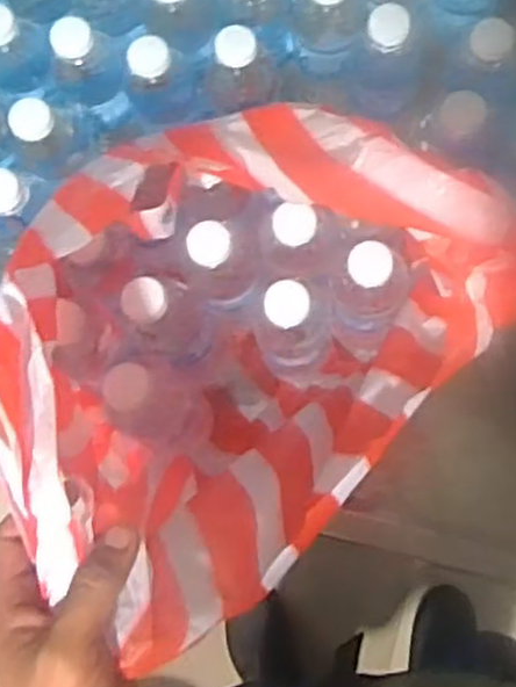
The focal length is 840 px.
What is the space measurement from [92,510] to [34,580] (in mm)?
43

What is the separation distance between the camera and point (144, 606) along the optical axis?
16.65 inches

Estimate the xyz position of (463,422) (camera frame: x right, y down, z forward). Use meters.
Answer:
(0.179, 0.067, 0.731)

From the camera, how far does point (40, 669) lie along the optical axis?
1.287ft

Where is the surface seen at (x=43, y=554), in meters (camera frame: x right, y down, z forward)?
(-0.104, 0.101, 0.427)

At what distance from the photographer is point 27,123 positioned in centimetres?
61.8

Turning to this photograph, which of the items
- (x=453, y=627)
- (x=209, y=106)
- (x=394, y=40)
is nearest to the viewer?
(x=394, y=40)

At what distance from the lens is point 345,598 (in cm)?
147.9

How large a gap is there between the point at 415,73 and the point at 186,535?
41.6cm

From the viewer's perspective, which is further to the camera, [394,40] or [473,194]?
[394,40]

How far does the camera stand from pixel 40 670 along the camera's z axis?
1.286 feet

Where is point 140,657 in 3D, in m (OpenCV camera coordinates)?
(-0.055, 0.146, 0.414)

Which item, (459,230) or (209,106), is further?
(209,106)

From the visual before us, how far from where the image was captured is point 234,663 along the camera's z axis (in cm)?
148.1

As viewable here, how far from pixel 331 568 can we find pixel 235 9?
104.8 centimetres

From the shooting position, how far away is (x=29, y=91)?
69.2 centimetres

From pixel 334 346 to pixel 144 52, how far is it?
301 mm

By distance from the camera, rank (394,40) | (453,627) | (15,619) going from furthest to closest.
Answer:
(453,627) > (394,40) > (15,619)

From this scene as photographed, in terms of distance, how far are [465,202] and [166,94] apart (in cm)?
33.2

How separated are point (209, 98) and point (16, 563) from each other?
40.6cm

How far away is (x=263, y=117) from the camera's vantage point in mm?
559

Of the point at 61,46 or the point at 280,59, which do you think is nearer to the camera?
the point at 61,46

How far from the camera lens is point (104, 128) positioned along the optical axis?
0.702 metres
